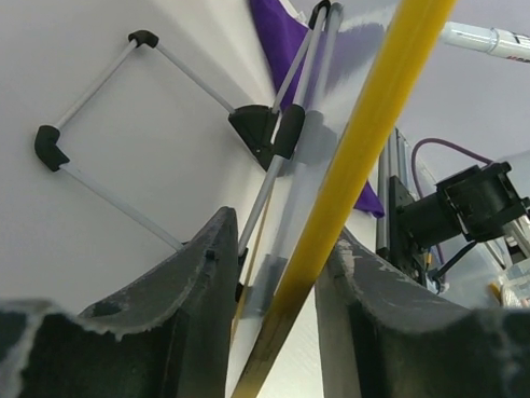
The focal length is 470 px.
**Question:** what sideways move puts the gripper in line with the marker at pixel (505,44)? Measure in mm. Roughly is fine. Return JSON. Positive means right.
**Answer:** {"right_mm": 86}

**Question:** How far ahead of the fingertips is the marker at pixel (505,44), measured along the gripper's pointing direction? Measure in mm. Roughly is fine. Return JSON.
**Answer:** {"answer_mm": 59}

